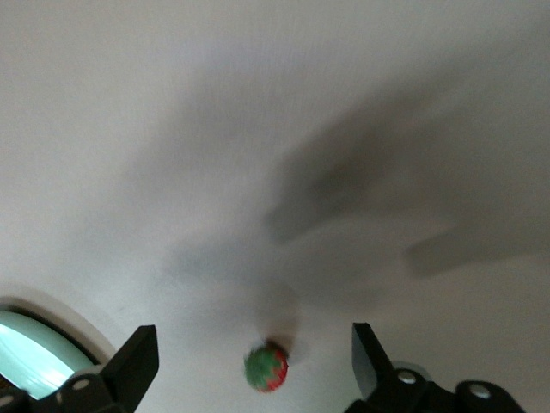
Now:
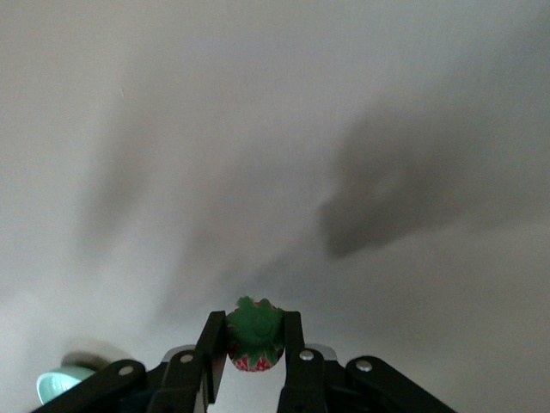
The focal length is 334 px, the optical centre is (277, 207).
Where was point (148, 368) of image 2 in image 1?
[88, 320]
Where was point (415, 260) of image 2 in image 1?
[398, 251]
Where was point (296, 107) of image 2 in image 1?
[282, 41]
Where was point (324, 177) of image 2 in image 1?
[306, 141]
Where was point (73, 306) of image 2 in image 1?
out of view
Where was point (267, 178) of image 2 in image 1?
[234, 132]
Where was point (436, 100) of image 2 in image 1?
[471, 59]
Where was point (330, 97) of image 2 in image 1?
[329, 34]
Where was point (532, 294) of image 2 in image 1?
[518, 304]
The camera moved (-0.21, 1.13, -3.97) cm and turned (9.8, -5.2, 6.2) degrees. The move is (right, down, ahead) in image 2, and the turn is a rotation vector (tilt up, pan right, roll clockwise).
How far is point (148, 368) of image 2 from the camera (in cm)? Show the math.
In image 1: (88, 320)
Lens distortion: small
Without the rotation = (88, 320) rotated by (-9.8, 5.2, -6.2) degrees = (130, 401)
Disparity in y = 401 - 368 = 33 px
Pixels from centre = 401 - 207 = 194 px
Depth = (focal length * move down - pixels from centre * move ahead) / disparity = (334 * 1.13 - 194 * (-3.97)) / 33 = (377.42 - (-770.18)) / 33 = 1147.6 / 33 = 34.8 cm
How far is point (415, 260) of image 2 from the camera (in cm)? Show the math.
In image 1: (398, 251)
Lens distortion: small
Without the rotation = (398, 251) rotated by (-9.8, 5.2, -6.2) degrees = (446, 298)
Disparity in y = 298 - 260 = 38 px
Pixels from centre = 298 - 207 = 91 px
Depth = (focal length * move down - pixels from centre * move ahead) / disparity = (334 * 1.13 - 91 * (-3.97)) / 38 = (377.42 - (-361.27)) / 38 = 738.69 / 38 = 19.4 cm
